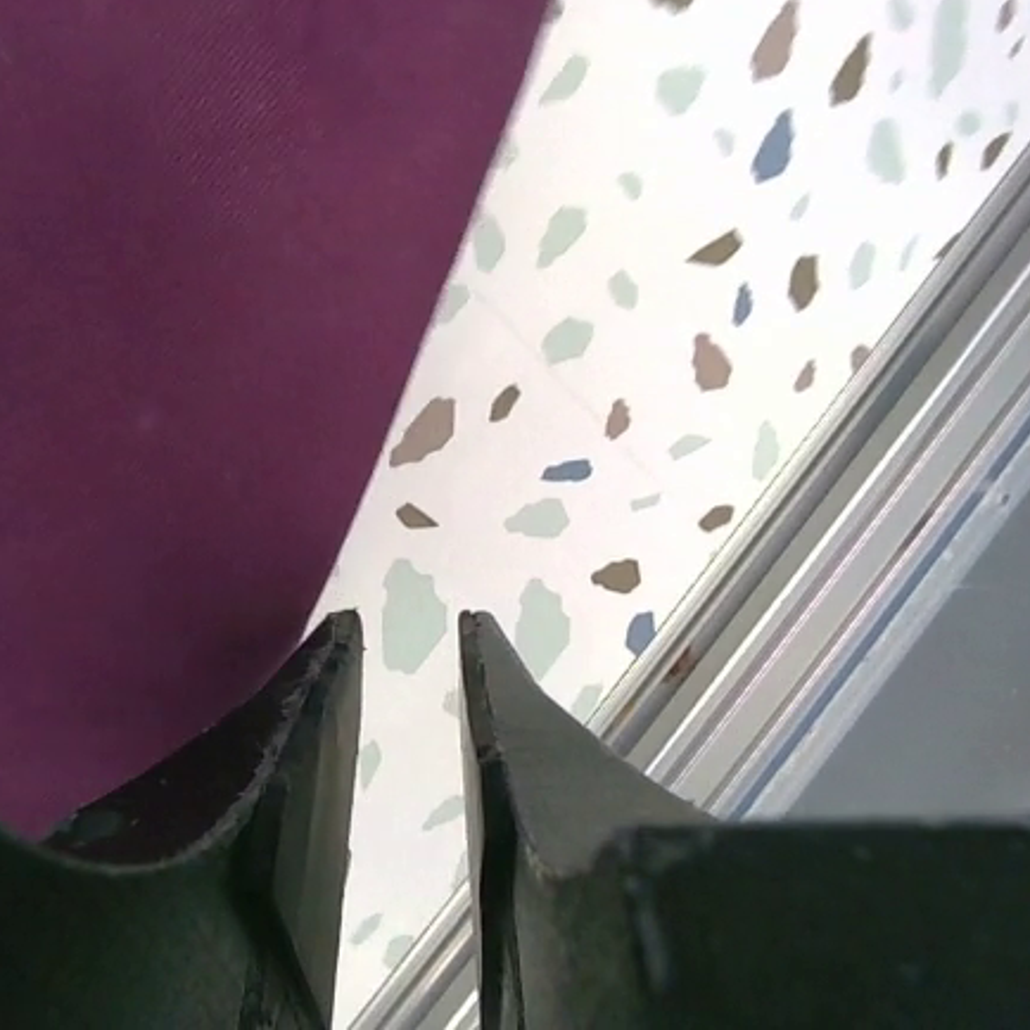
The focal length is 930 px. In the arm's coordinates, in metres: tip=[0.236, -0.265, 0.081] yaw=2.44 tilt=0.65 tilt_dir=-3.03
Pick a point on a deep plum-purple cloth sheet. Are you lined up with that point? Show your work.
Deep plum-purple cloth sheet: pixel (81, 186)
Where the gripper would land, going straight down: (272, 466)
Gap right in the image ≈ -0.037 m
Gap up in the image ≈ 0.066 m
Image right, in the arm's axes = (cos(yaw), sin(yaw)) = (cos(2.44), sin(2.44)) = (-0.764, 0.645)
Image up, in the arm's axes = (-sin(yaw), cos(yaw)) = (-0.645, -0.764)
Move = gap right · image right + gap up · image up = -0.037 · (-0.764, 0.645) + 0.066 · (-0.645, -0.764) = (-0.014, -0.074) m
Goal = tip + move = (0.236, -0.265) + (-0.014, -0.074) = (0.222, -0.339) m
Distance to move = √((-0.014)² + (-0.074)²) = 0.075 m
Lined up (within 0.02 m)? 0.075 ≥ 0.02, so no
